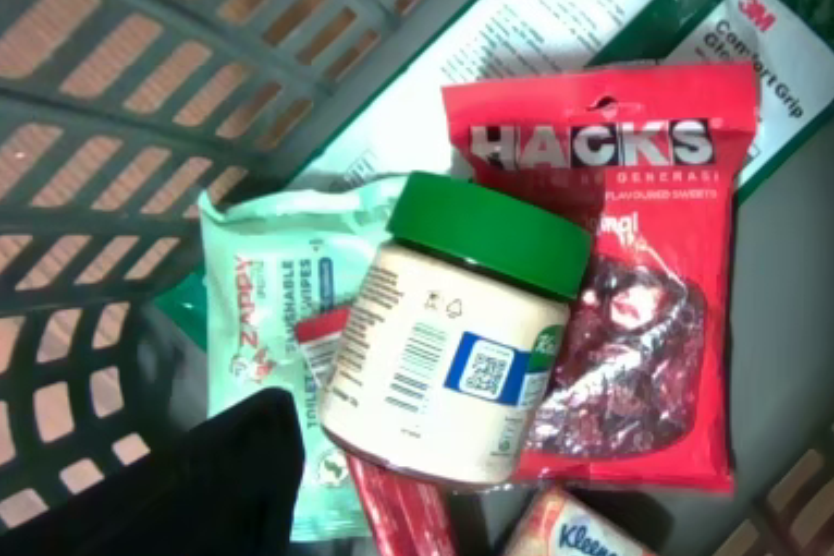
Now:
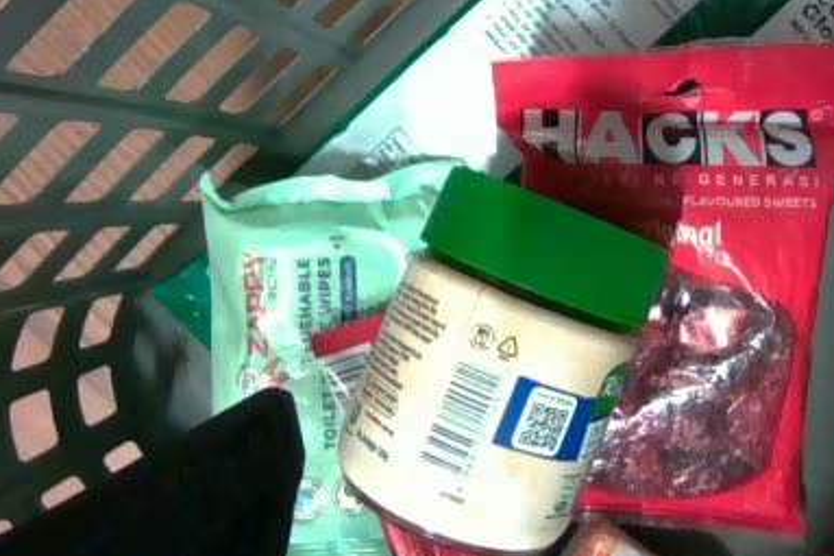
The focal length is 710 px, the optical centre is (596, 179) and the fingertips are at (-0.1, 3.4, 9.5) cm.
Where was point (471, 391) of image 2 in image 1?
[425, 344]
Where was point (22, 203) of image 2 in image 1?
[58, 208]
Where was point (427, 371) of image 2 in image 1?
[389, 332]
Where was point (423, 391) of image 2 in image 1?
[386, 348]
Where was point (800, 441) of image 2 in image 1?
[724, 408]
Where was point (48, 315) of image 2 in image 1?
[69, 315]
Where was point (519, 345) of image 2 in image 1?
[463, 306]
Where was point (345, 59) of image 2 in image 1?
[321, 94]
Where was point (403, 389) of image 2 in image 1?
[370, 348]
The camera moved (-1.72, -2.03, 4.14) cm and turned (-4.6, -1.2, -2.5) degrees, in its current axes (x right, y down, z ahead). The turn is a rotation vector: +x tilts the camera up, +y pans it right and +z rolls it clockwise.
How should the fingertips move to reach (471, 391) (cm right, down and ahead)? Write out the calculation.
Match in image 1: (425, 344)
Lens distortion: small
Without the rotation = (425, 344) rotated by (4.6, 1.2, 2.5) degrees = (437, 277)
Parallax in y = 277 - 391 = -114 px
Pixels from centre = 277 - 179 = 98 px
Depth = (focal length * move down - pixels from centre * move ahead) / parallax = (710 * (-2.03) - 98 * 4.14) / (-114) = (-1441.3 - 405.72) / (-114) = -1847.02 / (-114) = 16.2 cm
Right of the camera = (x - centre x) * depth / focal length = (471 - 596) * 16.2 / 710 = -2.9 cm
Down from the camera = (y - centre y) * depth / focal length = (391 - 179) * 16.2 / 710 = 4.8 cm
From the fingertips = (right, down, depth) - fingertips = (-2.9, 4.8, 16.2) - (-0.1, 3.4, 9.5) = (-2.8, 1.4, 6.7) cm
Would the fingertips close on that exact spot? no
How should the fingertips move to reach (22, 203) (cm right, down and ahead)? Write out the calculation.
Match in image 1: (58, 208)
Lens distortion: small
Without the rotation = (58, 208) rotated by (4.6, 1.2, 2.5) degrees = (81, 128)
Parallax in y = 128 - 203 = -75 px
Pixels from centre = 128 - 179 = -51 px
Depth = (focal length * move down - pixels from centre * move ahead) / parallax = (710 * (-2.03) - (-51) * 4.14) / (-75) = (-1441.3 - (-211.14)) / (-75) = -1230.16 / (-75) = 16.4 cm
Right of the camera: about -13.5 cm
Down from the camera: about 0.6 cm
From the fingertips = (right, down, depth) - fingertips = (-13.5, 0.6, 16.4) - (-0.1, 3.4, 9.5) = (-13.4, -2.8, 6.9) cm
Would the fingertips close on that exact spot? no
